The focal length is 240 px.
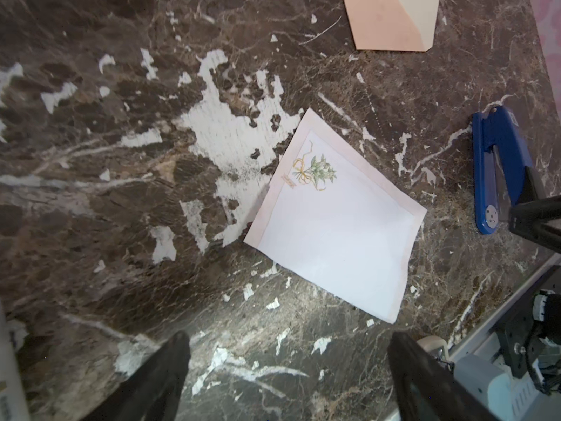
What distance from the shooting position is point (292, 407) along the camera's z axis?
18.4 cm

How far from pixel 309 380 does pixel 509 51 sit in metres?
0.54

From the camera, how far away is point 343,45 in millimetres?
237

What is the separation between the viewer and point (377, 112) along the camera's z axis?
9.71 inches

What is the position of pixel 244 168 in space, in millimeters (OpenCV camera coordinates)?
(-28, -30, 186)

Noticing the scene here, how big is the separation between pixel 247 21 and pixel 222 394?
0.27 meters

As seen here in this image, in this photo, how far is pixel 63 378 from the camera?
136 millimetres

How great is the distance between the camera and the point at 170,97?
17.1 centimetres

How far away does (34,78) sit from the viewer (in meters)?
0.14

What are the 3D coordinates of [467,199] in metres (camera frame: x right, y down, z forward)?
(0.241, -0.013, 0.294)

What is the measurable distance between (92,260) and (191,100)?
0.386 ft

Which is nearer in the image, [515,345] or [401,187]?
[401,187]

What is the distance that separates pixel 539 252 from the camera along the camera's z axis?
0.35 metres

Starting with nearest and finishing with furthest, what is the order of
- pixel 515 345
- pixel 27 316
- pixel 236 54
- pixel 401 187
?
pixel 27 316 < pixel 236 54 < pixel 401 187 < pixel 515 345

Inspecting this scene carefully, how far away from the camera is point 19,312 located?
0.13 m

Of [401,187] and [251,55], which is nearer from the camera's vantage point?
[251,55]

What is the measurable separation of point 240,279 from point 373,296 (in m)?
0.13

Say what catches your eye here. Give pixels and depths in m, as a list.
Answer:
- peach envelope [390, 25]: 0.263 m
- blue stapler [496, 168]: 0.307 m
- letter [339, 225]: 0.215 m
